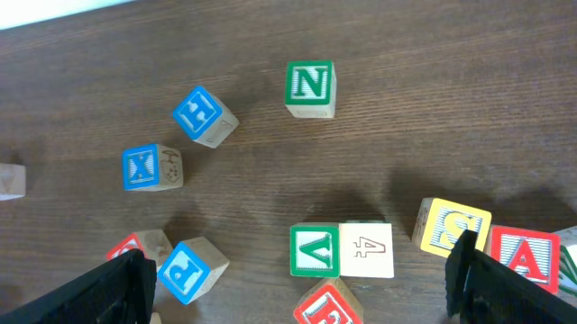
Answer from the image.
Which is more close to camera, pixel column 39, row 14 or the red-lettered cube at column 329, row 307? Reply in plain English.
The red-lettered cube at column 329, row 307 is nearer.

Compute the depth of pixel column 392, row 301 in camera coordinates. Reply in plain English.
Close to 19.0 cm.

Distance of pixel column 392, row 301 relative to the red-lettered cube at column 329, row 307? Reply in plain English.
Best guess: 5.0 cm.

From where this photo was taken, how far away is pixel column 317, row 142? Reply in plain English.
It's roughly 21.6 cm from the lens.

If I'm looking through this camera, how far away is pixel column 147, row 220? Reply in plain English.
It's about 24.1 cm away.

I'd like the distance from the camera to pixel column 127, row 201. Reply in plain English.
I'd say 24.9 cm.

